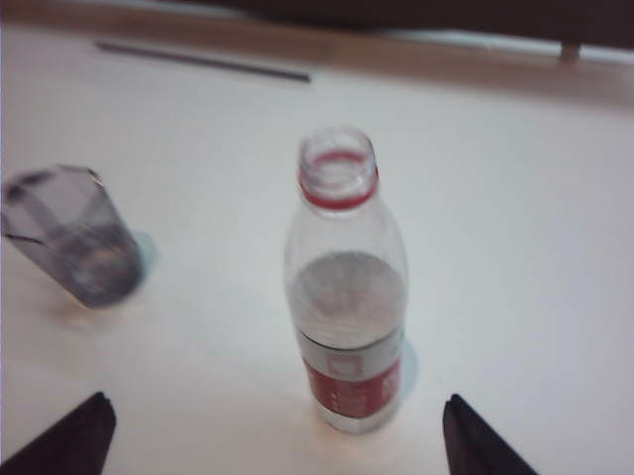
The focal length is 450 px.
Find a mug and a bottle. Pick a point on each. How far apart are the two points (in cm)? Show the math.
Mug: pixel (74, 238), depth ≈ 34.6 cm
Bottle: pixel (346, 297), depth ≈ 20.4 cm
Gap across the image ≈ 20.2 cm
Depth gap = 34.6 − 20.4 = 14.2 cm
Straight-line distance = √(gap across the image² + depth gap²) = √(20.2² + 14.2²) = 24.7 cm
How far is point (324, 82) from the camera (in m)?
0.62
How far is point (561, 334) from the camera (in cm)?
36.1
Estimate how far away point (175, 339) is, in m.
0.39
